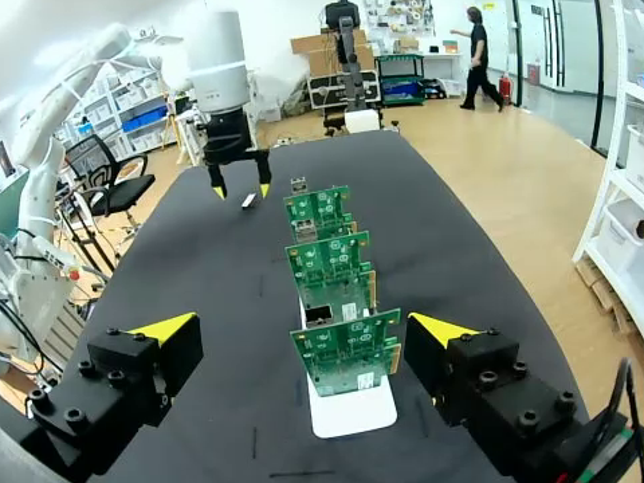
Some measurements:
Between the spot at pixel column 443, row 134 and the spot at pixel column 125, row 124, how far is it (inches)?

181.0 in

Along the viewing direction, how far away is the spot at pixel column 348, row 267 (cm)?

23.5 cm from the camera.

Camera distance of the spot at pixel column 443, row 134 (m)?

It's about 2.532 m away.

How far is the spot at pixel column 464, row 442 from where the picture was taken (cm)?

Depth: 18.8 cm.

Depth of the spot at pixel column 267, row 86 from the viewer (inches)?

Looks like 141.7 in.

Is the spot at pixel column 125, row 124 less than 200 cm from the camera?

no

